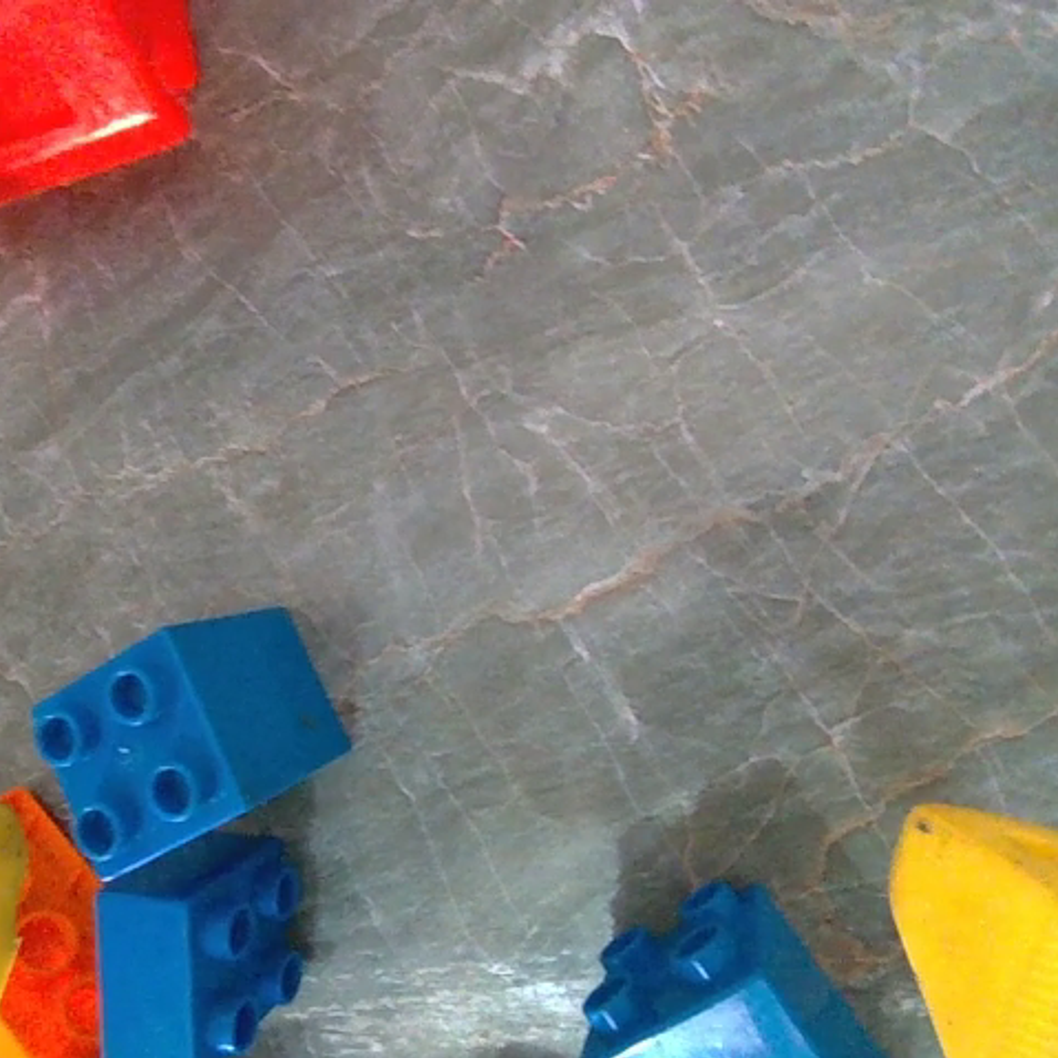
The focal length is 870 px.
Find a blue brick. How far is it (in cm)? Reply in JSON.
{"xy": [210, 716], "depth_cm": 13.5}
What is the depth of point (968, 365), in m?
0.135
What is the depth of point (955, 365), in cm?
13.6
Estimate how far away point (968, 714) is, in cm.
13.5
